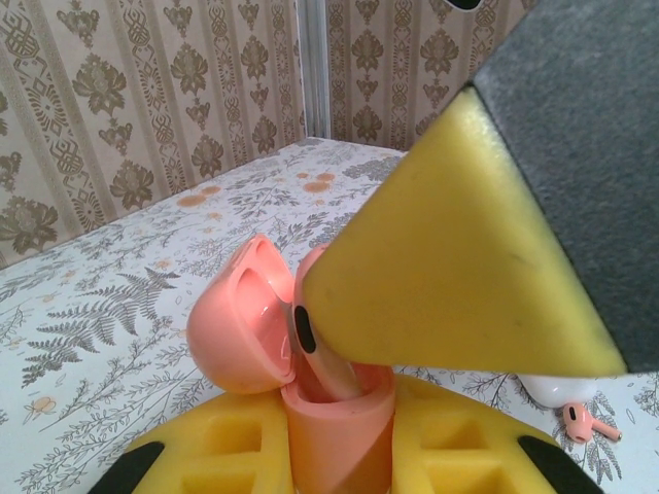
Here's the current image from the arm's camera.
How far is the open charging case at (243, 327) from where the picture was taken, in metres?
Looks like 0.06 metres.
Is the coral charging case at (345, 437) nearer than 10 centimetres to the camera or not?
yes
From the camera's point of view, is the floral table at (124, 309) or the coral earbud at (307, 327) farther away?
It's the floral table.
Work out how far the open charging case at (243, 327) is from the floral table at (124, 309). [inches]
14 inches or so.
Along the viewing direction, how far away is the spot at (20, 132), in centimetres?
It's about 45 centimetres away.
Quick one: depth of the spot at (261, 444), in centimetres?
The depth is 7 centimetres.
